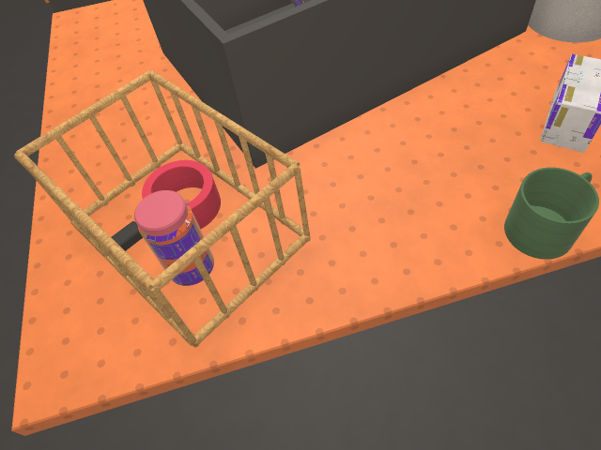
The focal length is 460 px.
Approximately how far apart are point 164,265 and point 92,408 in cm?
18.3

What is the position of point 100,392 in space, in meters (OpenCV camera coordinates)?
(-0.233, 0.196, 0.545)

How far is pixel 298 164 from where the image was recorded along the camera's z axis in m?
0.525

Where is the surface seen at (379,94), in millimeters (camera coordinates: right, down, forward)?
(134, -221, 773)

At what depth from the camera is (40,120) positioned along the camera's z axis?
6.333 ft

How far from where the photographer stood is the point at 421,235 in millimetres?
628

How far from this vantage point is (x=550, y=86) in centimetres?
77.9

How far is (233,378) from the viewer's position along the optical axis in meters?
1.212

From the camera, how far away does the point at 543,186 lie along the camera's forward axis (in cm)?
59.9

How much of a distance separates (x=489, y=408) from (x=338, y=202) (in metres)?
0.756

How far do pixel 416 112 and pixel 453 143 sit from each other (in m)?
0.091

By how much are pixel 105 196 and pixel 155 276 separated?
170 millimetres

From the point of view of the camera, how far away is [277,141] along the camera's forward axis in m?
0.718

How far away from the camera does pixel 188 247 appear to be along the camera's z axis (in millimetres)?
553

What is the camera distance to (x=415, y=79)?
0.797 m

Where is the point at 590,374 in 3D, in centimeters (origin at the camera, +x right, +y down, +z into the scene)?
(72.0, 37.2, 112.4)

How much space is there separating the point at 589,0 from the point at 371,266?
2.043ft

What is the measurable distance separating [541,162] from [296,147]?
14.84 inches
